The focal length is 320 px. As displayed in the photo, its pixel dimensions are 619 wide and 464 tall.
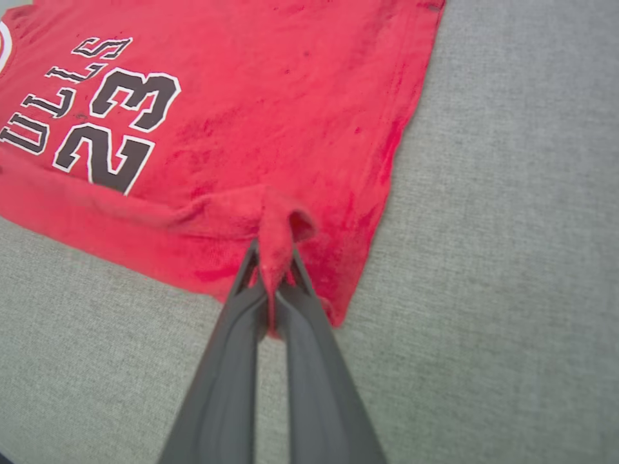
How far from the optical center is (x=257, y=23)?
0.223 metres

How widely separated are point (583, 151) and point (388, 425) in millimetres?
156

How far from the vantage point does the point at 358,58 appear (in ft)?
0.643

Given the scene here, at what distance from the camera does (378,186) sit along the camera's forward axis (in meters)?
0.162

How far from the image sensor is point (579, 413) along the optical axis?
0.417ft

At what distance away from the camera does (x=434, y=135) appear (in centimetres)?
17.1

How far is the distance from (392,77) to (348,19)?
0.065 meters

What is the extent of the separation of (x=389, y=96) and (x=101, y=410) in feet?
0.759

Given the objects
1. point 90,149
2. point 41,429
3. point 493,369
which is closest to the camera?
point 493,369

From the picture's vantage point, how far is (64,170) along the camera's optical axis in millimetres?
192

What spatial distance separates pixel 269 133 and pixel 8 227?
0.633ft

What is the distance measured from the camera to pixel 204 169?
0.176 meters

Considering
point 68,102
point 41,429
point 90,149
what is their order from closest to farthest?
point 41,429 < point 90,149 < point 68,102

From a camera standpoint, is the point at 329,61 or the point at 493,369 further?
the point at 329,61

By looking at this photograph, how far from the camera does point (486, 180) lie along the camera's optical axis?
16.0 cm

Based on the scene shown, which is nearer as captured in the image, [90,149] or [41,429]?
[41,429]

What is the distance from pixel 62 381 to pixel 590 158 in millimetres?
296

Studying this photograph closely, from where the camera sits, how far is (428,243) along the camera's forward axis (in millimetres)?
152

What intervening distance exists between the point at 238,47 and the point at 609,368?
26.1 centimetres

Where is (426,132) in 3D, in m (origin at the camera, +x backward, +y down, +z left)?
(-0.172, -0.053, -0.061)

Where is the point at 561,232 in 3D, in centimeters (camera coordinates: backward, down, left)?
(-14.9, 0.0, -11.0)

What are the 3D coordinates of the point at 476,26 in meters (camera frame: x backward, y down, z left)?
(-0.200, -0.126, -0.101)
